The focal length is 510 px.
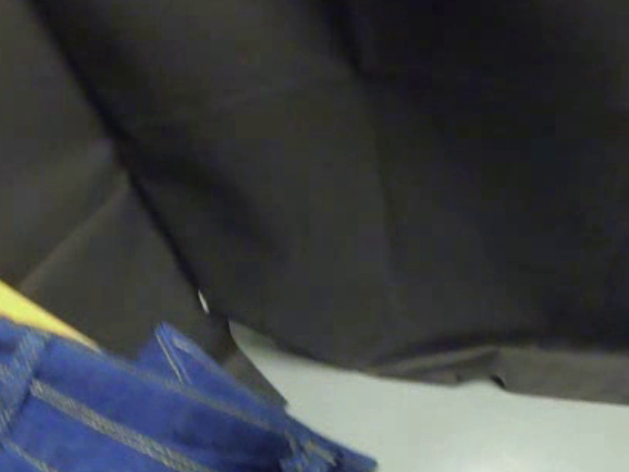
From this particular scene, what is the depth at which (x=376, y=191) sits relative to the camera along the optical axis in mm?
476

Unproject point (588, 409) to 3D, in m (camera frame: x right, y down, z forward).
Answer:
(0.541, 0.336, 0.777)

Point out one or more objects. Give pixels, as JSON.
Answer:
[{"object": "waist", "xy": [56, 385]}]

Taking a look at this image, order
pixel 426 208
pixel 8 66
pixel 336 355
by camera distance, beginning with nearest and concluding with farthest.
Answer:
1. pixel 8 66
2. pixel 426 208
3. pixel 336 355

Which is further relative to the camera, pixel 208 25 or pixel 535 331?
pixel 535 331

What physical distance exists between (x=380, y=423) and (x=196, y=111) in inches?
26.80

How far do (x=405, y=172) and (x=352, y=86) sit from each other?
0.105 meters

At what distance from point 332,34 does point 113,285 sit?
38.9cm

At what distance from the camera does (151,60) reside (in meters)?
0.382

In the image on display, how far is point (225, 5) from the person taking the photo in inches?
13.57

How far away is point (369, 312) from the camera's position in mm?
624

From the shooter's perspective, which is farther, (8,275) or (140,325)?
(140,325)

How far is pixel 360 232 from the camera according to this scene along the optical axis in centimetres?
52.0

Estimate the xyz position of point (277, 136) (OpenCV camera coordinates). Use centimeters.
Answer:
(-3.0, -10.3, 43.8)

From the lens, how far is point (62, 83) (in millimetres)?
400

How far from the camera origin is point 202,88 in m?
0.402

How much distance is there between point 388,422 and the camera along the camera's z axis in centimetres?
81.7

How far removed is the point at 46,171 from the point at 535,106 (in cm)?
44.3
